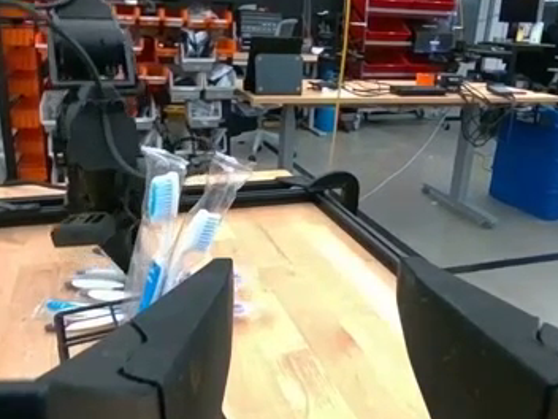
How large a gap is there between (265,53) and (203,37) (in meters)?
0.291

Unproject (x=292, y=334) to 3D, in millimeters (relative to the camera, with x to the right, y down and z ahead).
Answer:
(13, 124, 520)

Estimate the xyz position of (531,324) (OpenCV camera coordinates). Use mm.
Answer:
(36, 17, 75)

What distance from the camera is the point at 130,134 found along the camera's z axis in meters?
0.464

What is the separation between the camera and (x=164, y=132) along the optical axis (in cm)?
239.7

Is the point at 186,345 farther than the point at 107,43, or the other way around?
the point at 107,43

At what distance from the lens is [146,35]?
86.14 inches

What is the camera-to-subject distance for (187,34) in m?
2.200

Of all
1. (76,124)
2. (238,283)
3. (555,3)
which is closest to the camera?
(76,124)

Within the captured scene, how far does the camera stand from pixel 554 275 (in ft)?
8.116

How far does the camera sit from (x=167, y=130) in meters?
2.407

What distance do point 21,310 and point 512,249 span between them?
266.9 cm

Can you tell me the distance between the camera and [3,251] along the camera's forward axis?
0.646m

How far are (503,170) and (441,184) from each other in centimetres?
43.0

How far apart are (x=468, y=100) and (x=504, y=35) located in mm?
3458

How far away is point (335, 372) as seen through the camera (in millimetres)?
470

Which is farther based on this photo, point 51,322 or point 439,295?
point 51,322

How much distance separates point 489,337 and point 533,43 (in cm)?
559.0

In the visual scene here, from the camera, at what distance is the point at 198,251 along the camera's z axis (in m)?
0.328

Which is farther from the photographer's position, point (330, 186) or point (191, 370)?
point (330, 186)

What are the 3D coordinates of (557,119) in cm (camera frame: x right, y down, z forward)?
(160.7, -52.1, 297.7)

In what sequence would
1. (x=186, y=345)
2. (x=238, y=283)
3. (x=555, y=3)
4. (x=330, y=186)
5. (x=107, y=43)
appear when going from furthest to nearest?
(x=555, y=3)
(x=330, y=186)
(x=238, y=283)
(x=107, y=43)
(x=186, y=345)

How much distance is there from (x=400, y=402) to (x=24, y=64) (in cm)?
255.6
